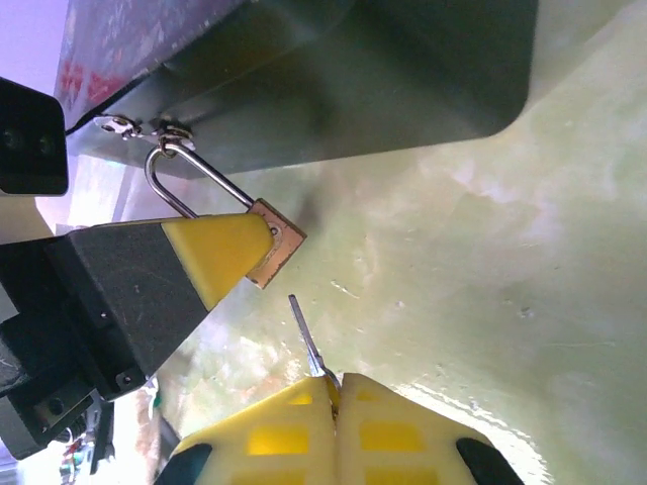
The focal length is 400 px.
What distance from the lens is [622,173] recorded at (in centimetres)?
9.5

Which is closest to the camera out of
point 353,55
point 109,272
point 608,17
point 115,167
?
point 353,55

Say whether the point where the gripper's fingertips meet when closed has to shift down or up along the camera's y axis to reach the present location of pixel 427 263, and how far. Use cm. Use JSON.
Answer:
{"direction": "up", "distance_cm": 3.0}

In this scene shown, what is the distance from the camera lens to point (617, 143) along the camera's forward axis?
96 millimetres

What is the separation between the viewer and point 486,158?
0.396ft

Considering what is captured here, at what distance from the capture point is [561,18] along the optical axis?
10.9cm

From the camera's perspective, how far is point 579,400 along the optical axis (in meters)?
0.095

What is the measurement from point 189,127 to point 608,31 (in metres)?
0.132

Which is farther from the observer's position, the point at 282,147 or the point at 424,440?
the point at 282,147

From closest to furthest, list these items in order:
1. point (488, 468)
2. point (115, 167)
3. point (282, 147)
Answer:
point (488, 468) → point (282, 147) → point (115, 167)

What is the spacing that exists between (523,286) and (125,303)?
5.03 inches

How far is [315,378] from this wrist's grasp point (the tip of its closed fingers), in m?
0.008

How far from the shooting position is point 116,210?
0.409 meters

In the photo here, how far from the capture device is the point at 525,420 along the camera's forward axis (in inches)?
4.08

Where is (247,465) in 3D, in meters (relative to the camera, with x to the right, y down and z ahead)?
(-0.012, 0.033, 0.059)

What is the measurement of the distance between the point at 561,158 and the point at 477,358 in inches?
2.39

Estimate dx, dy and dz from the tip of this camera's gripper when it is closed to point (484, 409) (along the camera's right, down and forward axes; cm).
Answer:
(4.4, 1.1, 1.9)

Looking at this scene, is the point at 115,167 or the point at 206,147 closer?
the point at 206,147

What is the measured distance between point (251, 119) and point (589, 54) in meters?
0.098

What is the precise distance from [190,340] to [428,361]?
17.2cm

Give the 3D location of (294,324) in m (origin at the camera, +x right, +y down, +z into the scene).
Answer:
(-0.014, 0.037, 0.177)

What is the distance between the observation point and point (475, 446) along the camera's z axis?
6.1 cm

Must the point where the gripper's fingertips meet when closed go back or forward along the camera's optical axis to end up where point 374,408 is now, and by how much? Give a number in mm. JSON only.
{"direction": "back", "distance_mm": 19}

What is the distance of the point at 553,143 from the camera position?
0.107m

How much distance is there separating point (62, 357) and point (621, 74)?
19.0 cm

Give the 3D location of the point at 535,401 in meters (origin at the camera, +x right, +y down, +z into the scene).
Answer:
(0.055, 0.042, 0.103)

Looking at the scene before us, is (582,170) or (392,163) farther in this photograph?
(392,163)
